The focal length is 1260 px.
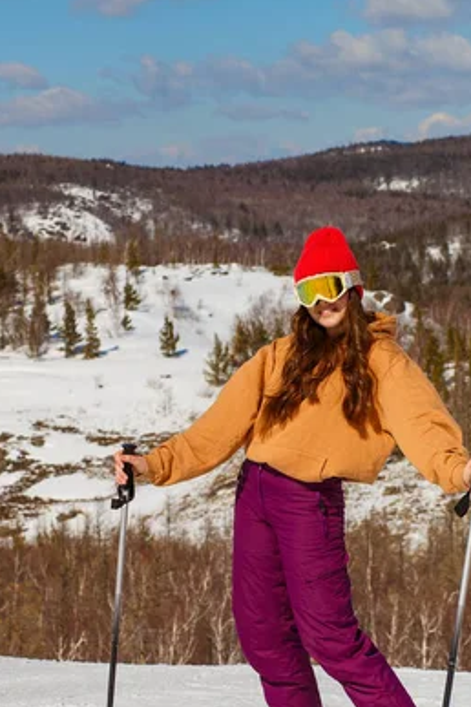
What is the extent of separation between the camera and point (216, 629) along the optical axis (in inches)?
1534

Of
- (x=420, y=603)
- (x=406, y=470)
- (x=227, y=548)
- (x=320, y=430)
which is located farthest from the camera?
(x=406, y=470)

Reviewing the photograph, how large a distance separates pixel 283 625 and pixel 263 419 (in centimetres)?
74

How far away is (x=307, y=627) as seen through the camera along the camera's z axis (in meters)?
4.29

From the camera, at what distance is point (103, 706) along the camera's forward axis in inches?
244

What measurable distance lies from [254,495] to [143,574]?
44.4m

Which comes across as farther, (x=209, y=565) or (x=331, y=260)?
(x=209, y=565)

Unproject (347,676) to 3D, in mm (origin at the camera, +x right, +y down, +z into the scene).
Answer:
(389, 1123, 4301)

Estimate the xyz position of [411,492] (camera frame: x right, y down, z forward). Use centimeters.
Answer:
(984, 775, 6958)

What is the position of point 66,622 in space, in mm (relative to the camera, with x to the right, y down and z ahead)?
(-6232, 9893, 46112)

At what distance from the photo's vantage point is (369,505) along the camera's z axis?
6839 cm

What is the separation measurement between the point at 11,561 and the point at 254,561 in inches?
2149

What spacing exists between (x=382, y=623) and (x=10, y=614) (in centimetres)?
1402

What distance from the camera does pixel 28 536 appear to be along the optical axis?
74.4 m

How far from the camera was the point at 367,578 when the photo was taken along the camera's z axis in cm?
4659

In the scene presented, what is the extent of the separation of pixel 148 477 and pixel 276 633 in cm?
73

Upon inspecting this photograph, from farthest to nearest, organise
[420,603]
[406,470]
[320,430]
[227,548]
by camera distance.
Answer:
1. [406,470]
2. [227,548]
3. [420,603]
4. [320,430]

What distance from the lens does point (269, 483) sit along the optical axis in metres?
4.37

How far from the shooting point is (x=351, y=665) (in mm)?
4269

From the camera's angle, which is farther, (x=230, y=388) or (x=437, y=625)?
(x=437, y=625)

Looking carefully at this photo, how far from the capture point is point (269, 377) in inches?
177

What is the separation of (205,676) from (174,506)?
214ft

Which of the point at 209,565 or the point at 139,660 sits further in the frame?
the point at 209,565
